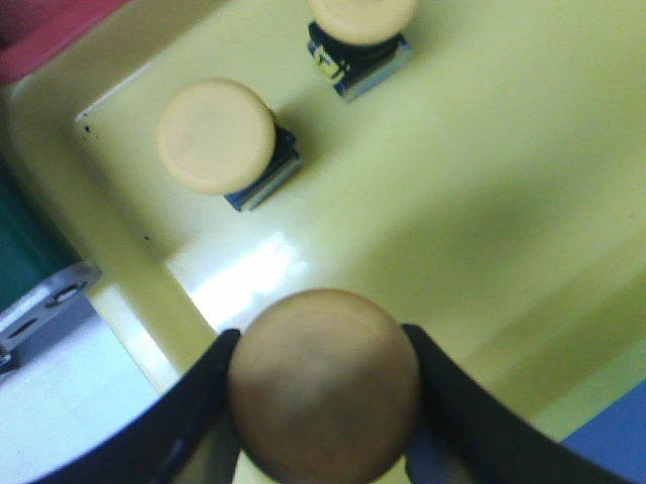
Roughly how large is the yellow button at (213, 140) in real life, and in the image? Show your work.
Actual size: about 3.6 cm
Opposite edges: (185, 184), (248, 89)
Size in pixels = sqrt((248 - 185)^2 + (184 - 89)^2) = 114 px
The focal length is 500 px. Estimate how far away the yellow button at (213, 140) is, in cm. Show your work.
Distance = focal length * actual size / size in pixels = 500 * 3.6 / 114 = 15.8 cm
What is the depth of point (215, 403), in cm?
8.3
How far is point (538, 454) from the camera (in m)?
0.067
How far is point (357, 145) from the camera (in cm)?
23.3
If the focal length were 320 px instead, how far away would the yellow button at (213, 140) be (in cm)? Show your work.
Distance = focal length * actual size / size in pixels = 320 * 3.6 / 114 = 10.1 cm
